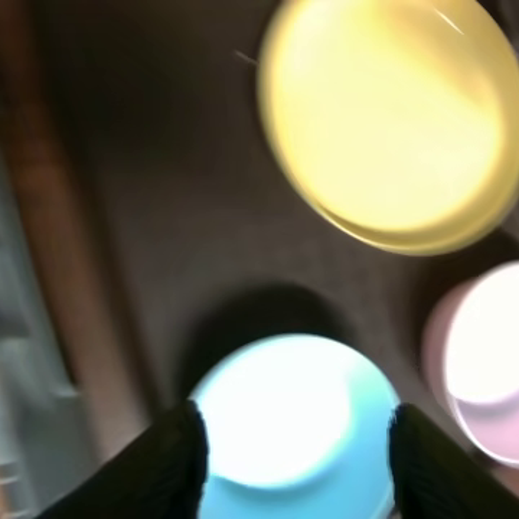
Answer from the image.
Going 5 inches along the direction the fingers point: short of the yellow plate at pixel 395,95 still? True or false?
true
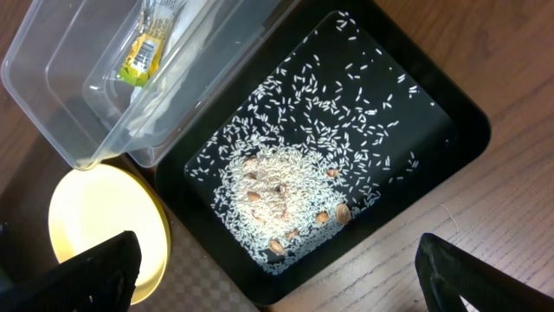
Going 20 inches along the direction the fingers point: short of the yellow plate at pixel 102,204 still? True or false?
false
